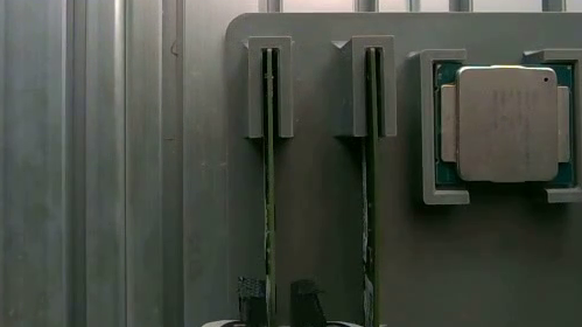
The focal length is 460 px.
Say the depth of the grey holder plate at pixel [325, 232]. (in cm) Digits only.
18.0
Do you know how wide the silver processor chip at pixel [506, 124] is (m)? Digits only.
0.038
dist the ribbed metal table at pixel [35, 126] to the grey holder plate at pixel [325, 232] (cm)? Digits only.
12.5
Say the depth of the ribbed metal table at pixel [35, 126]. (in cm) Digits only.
18.7
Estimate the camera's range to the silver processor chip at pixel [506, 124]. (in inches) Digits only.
6.6
